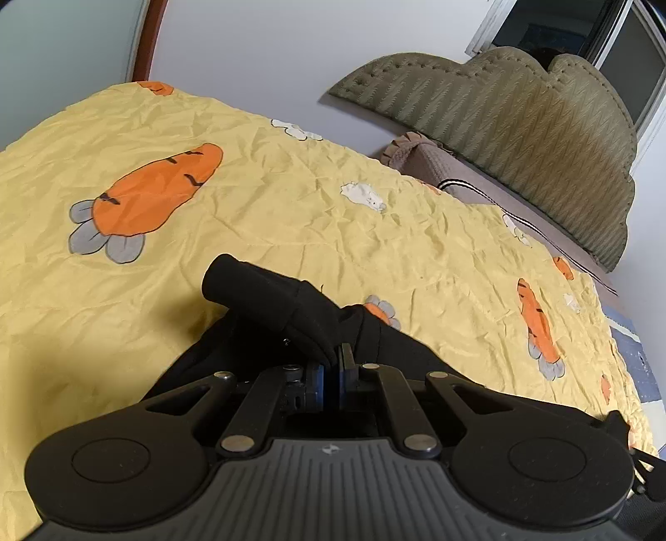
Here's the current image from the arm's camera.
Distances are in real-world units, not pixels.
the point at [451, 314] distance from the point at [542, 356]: 194 mm
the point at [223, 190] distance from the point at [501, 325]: 399 mm
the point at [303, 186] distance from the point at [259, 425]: 363 mm
